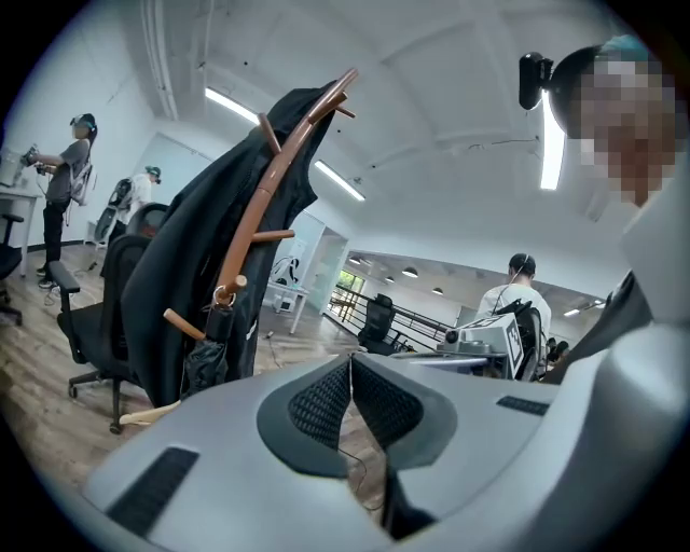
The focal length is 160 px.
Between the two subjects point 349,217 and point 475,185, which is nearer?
point 475,185

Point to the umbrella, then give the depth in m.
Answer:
(205, 361), 0.189 m

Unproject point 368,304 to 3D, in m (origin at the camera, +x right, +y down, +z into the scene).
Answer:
(0.354, 0.495, 2.600)

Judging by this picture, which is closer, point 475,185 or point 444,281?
point 475,185

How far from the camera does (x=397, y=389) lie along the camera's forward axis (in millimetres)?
64

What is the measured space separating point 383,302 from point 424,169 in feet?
8.748

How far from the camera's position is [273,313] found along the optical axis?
325.8cm

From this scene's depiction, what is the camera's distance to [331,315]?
4.616m

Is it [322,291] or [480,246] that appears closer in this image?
[480,246]

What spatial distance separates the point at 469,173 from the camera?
7.291ft

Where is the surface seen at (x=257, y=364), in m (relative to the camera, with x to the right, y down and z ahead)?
(-0.962, 0.981, 1.493)

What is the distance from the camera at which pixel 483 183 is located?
7.360ft

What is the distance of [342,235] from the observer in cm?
471.3

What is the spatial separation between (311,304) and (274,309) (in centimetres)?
161.7

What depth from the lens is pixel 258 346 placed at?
6.032ft

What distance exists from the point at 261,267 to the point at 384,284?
201.28 inches

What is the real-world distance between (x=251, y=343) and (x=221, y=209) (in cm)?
30.4

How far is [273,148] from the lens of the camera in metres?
0.254
